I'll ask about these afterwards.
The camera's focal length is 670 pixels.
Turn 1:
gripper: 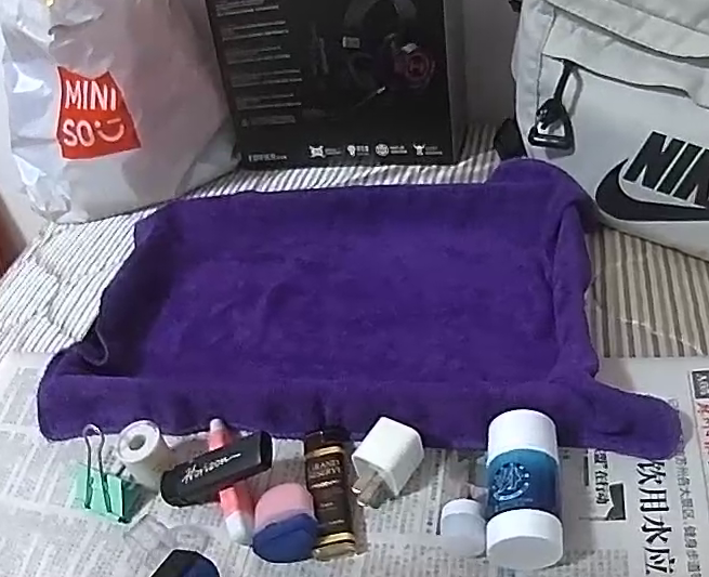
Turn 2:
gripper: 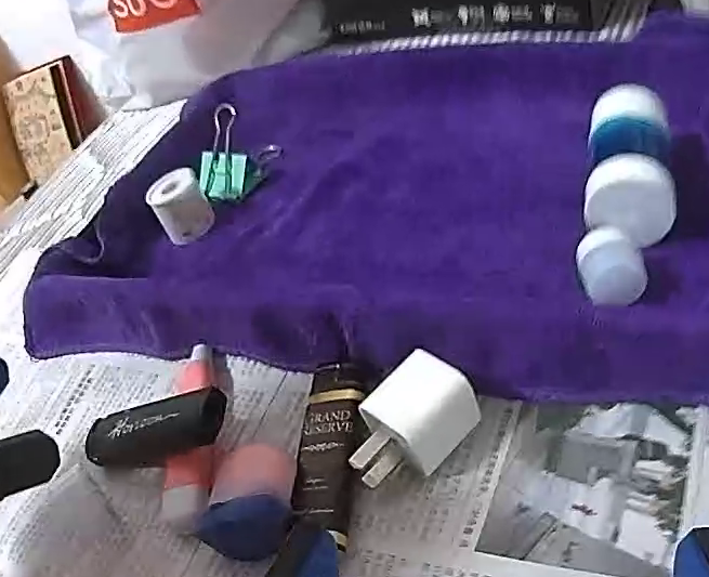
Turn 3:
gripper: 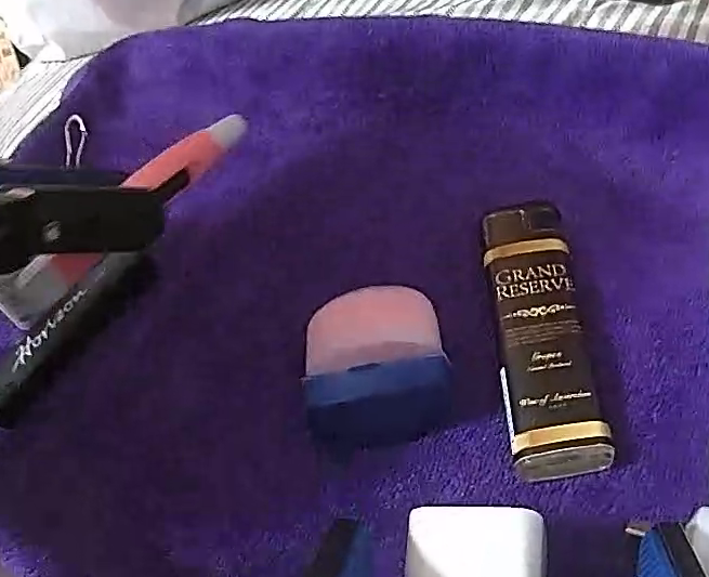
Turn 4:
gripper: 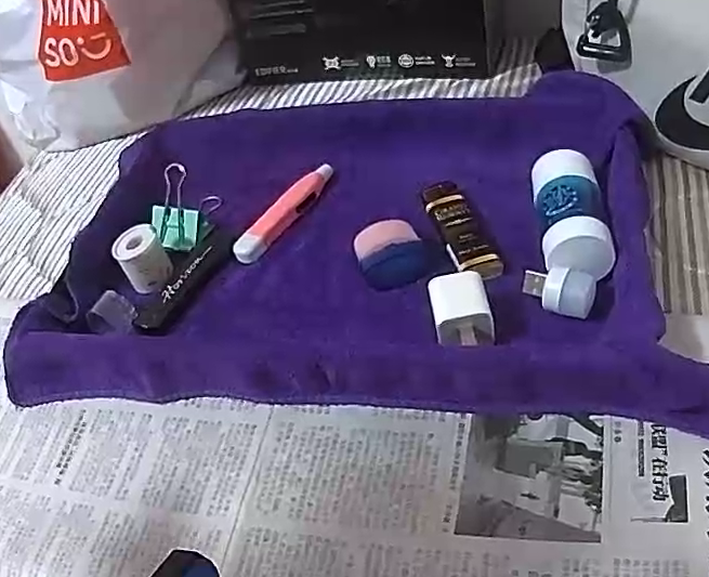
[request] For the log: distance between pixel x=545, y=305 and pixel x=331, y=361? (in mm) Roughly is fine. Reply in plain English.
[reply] Estimated: 106 mm.
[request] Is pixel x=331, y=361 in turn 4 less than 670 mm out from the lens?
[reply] Yes.
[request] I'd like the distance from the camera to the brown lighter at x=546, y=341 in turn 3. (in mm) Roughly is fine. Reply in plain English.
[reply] I'd estimate 153 mm.
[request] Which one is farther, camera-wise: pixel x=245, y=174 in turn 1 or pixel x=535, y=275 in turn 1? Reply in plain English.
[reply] I'd go with pixel x=245, y=174 in turn 1.
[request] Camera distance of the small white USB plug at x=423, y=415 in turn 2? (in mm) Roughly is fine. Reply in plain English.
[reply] Estimated at 202 mm.
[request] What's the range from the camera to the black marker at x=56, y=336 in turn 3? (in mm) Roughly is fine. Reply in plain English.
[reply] About 212 mm from the camera.
